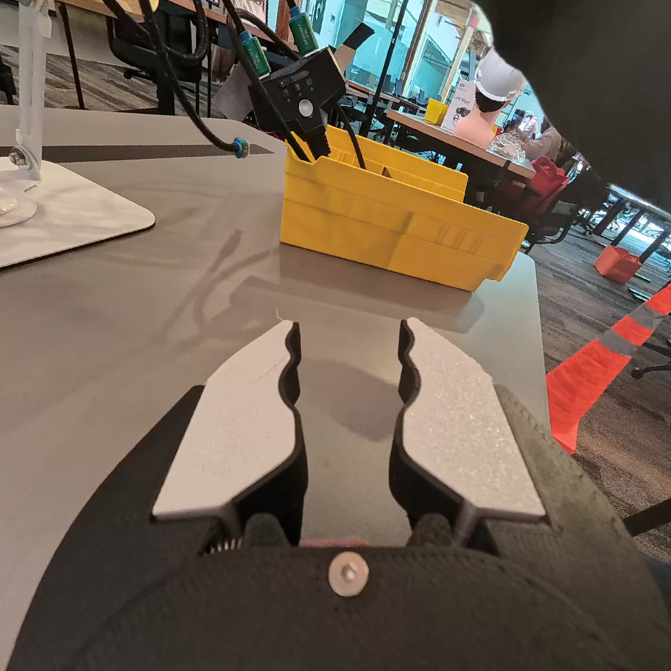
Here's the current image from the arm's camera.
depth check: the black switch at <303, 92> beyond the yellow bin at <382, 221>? No
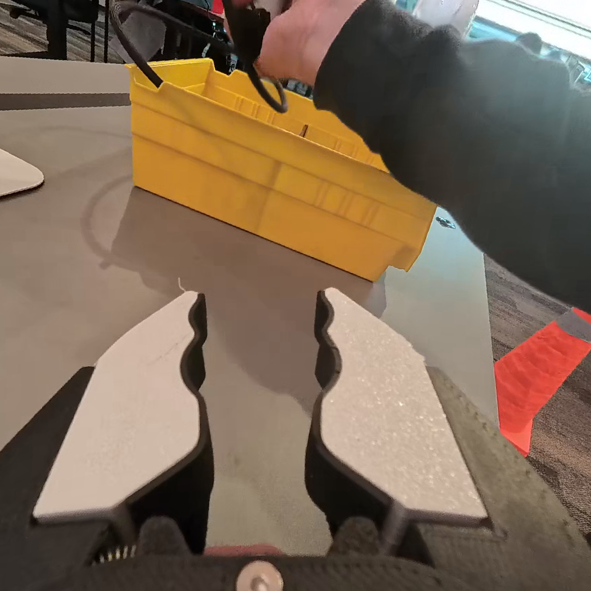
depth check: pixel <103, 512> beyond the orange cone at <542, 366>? No
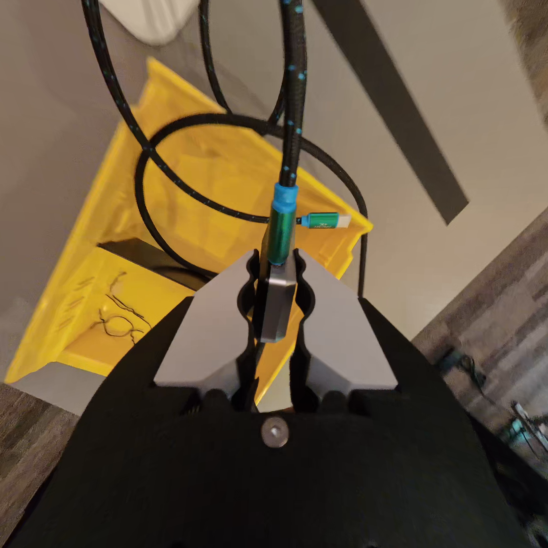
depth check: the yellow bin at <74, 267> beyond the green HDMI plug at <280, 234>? Yes
